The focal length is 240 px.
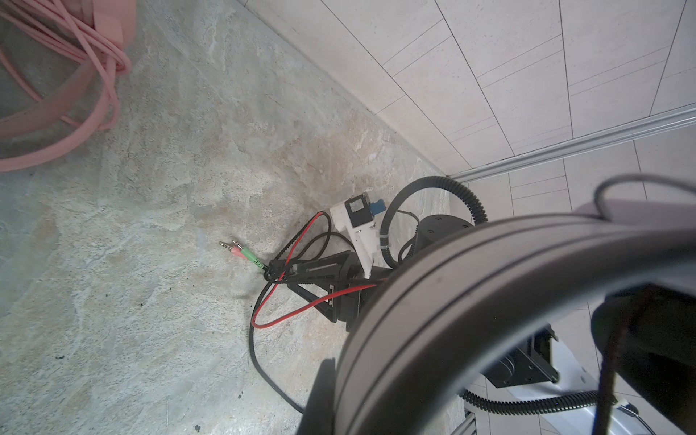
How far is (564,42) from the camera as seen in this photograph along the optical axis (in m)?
0.422

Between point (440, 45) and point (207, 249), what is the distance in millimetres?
496

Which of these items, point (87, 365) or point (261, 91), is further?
point (261, 91)

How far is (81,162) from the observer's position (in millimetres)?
213

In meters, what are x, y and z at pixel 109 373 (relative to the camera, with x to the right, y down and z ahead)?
(-0.195, 0.114, 0.208)

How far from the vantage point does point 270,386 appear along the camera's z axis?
1.015 feet

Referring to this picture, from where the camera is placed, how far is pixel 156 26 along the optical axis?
0.881ft

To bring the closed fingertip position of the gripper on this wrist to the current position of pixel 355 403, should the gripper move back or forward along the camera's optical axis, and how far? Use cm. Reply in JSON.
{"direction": "back", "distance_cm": 3.5}

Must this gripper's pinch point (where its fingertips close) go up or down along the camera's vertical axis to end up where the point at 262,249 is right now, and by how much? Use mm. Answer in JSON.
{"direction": "up", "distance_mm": 29}

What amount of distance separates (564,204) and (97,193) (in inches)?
38.94

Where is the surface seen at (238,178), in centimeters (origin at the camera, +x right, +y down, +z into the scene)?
(-12.6, -6.3, 31.3)

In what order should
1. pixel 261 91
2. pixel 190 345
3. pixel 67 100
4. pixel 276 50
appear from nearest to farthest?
pixel 67 100
pixel 190 345
pixel 261 91
pixel 276 50

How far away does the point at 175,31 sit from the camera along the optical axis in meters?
0.281

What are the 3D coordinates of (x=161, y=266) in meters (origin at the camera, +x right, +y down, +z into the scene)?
(-0.175, 0.033, 0.244)

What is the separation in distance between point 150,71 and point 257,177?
0.147m

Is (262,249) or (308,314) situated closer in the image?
(262,249)

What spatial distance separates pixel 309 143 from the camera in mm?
410

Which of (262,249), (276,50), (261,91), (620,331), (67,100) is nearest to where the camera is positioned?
(620,331)

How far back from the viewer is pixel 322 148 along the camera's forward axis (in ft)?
1.411

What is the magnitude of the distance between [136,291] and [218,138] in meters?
0.182

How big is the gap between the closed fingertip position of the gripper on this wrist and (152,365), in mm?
230

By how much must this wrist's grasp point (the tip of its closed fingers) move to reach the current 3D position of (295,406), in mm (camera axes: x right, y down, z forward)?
(-54, 170, 235)

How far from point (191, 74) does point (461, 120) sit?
1.976 feet

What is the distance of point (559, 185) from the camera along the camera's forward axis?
0.705m

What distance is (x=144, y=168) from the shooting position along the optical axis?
0.244m

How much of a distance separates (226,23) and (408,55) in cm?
31.4

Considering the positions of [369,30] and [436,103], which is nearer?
[369,30]
